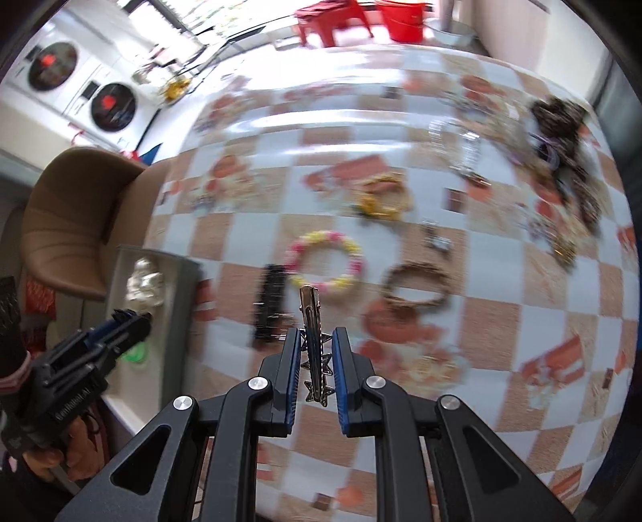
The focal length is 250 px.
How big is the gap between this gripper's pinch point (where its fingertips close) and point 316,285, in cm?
10.2

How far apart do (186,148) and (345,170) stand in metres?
0.308

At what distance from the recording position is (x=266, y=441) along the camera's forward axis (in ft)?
0.718

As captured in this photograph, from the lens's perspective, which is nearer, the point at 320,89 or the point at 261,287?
the point at 261,287

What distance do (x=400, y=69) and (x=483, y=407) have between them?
428mm

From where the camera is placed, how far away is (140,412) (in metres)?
0.281

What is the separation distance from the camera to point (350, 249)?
0.227 meters

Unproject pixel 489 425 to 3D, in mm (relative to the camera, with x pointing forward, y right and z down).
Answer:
(154, 165, 143)

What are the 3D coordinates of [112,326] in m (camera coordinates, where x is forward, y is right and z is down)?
(0.159, -0.178, 0.046)

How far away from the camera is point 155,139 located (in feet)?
4.807

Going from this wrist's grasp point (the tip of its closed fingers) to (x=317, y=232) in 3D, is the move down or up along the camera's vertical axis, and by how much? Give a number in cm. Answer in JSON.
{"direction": "up", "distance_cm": 7.7}

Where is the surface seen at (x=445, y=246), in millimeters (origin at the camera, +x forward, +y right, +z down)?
(201, 119, -25)

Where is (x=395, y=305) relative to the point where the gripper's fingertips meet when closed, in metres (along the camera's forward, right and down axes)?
(0.079, 0.070, -0.009)

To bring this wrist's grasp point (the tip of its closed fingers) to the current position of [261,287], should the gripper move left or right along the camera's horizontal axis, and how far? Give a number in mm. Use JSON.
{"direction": "left", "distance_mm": 56}

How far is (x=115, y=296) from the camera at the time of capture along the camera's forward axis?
1.068 feet

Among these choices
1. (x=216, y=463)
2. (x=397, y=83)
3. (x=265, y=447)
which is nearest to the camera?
(x=216, y=463)

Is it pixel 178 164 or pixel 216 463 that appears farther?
pixel 178 164

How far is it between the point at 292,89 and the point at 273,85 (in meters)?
0.048

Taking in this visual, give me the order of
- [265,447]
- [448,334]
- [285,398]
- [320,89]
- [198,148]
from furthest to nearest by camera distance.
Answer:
[198,148] → [320,89] → [265,447] → [448,334] → [285,398]

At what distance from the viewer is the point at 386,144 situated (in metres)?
0.241

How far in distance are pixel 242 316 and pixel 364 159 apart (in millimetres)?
217

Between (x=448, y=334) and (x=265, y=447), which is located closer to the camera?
(x=448, y=334)

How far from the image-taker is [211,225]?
297 mm

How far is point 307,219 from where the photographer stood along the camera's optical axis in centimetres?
25.4

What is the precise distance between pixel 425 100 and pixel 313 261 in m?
0.252

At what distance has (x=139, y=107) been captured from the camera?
4.599 feet

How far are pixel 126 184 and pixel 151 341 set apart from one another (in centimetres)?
70.8
